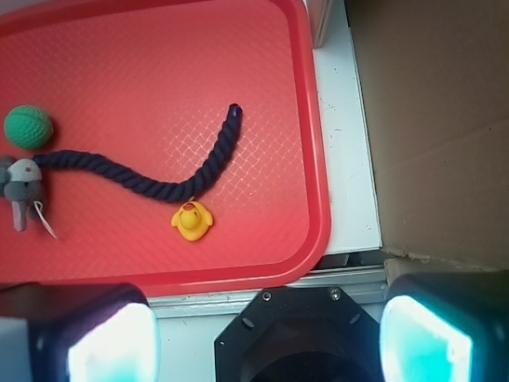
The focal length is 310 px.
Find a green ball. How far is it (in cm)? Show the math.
Position in the image: (28, 126)
Edges: (8, 113), (46, 141)
Span in pixels = √((46 − 8)² + (141 − 113)²) = 47 px
Real span ≈ 4.0 cm
Distance = focal length × real span ÷ span in pixels = 310 × 4.0 ÷ 47 = 26.4 cm
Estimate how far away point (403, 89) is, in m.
0.23
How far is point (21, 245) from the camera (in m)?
0.29
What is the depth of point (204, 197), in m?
0.29
